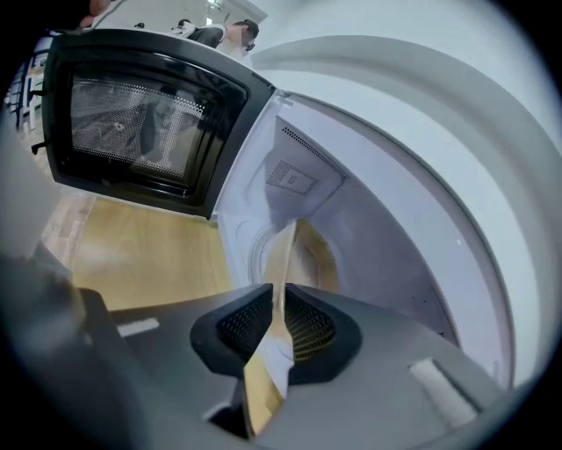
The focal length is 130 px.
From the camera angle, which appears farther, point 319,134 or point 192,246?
point 192,246

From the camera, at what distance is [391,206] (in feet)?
0.188

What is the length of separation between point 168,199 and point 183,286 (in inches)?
5.40

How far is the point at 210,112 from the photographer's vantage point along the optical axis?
0.396ft

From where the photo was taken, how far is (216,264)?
0.203m

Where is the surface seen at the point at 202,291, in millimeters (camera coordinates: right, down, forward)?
(-114, 101, 163)

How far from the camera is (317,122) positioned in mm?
91

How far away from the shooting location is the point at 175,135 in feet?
0.424

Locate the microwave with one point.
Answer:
[378, 264]

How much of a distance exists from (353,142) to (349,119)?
0.065 feet

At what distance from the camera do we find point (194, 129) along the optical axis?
13.3cm

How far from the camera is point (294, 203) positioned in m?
0.344

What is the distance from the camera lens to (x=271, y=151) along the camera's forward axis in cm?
18.3

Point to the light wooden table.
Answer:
[140,255]

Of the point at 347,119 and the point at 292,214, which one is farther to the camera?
the point at 292,214

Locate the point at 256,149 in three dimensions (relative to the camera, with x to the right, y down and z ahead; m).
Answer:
(-0.033, -0.098, 0.167)

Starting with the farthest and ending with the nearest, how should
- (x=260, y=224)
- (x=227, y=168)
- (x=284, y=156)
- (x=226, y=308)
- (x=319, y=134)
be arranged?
1. (x=260, y=224)
2. (x=284, y=156)
3. (x=227, y=168)
4. (x=319, y=134)
5. (x=226, y=308)

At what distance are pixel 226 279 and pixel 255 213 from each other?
0.465ft

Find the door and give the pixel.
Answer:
(140, 114)

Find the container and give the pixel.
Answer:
(283,255)

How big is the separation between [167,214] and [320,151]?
0.951 feet
